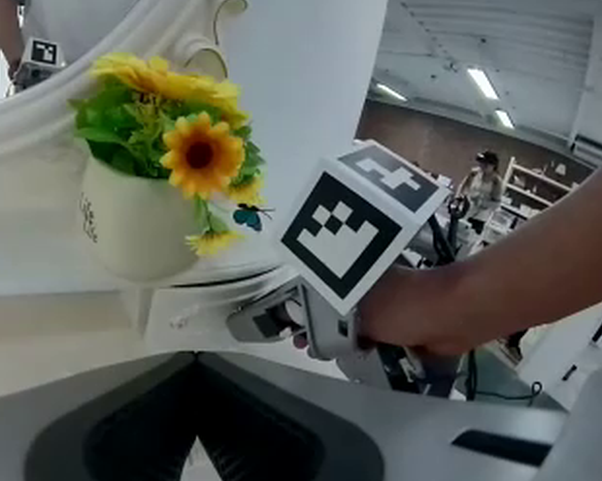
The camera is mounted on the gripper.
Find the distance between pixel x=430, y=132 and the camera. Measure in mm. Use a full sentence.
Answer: From where the picture was taken, pixel x=430, y=132 is about 5191 millimeters away.
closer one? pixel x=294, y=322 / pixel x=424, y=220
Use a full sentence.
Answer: Of pixel x=294, y=322 and pixel x=424, y=220, the lower depth value goes to pixel x=424, y=220.
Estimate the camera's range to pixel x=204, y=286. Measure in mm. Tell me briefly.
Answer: By my estimate, pixel x=204, y=286 is 257 millimeters from the camera.
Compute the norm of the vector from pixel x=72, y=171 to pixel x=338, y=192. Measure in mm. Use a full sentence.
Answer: In the real scene, pixel x=72, y=171 and pixel x=338, y=192 are separated by 248 millimeters, point to point.
